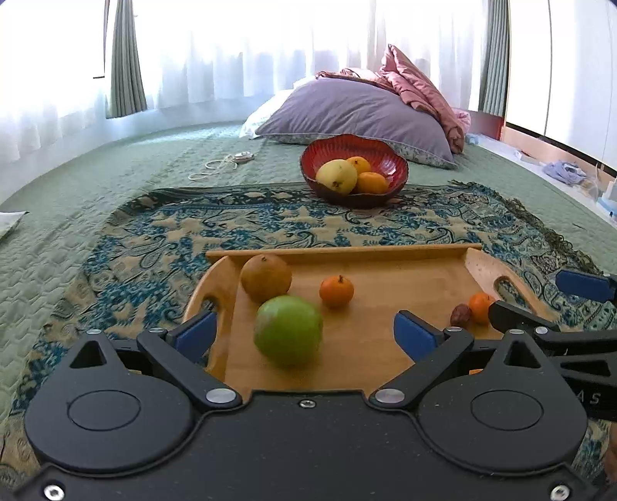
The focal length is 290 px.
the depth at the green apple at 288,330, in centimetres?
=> 20.4 centimetres.
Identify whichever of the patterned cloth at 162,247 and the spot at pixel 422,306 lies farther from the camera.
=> The patterned cloth at 162,247.
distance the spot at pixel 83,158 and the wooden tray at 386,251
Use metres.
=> 1.403 metres.
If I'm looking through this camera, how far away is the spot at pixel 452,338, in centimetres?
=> 8.5 centimetres.
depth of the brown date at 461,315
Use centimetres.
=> 25.2 centimetres.
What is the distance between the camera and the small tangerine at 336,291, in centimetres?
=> 27.7 centimetres.
